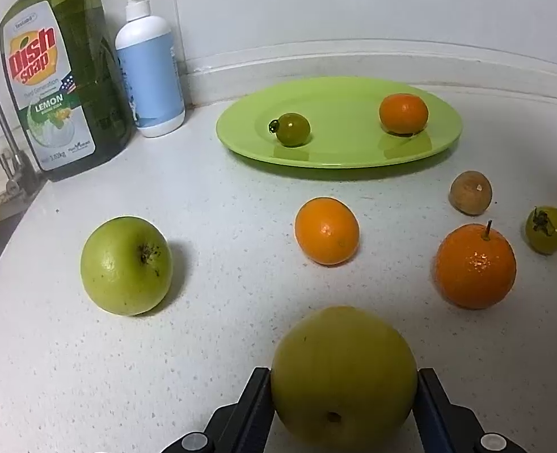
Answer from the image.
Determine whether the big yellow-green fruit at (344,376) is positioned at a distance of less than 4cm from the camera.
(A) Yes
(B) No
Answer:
B
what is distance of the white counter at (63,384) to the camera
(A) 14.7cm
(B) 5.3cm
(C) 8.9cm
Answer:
A
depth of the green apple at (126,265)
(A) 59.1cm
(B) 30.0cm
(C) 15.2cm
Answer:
C
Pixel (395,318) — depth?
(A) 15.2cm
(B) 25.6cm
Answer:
A
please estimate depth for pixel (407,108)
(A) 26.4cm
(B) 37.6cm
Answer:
A
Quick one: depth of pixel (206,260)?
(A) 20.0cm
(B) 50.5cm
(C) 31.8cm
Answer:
A
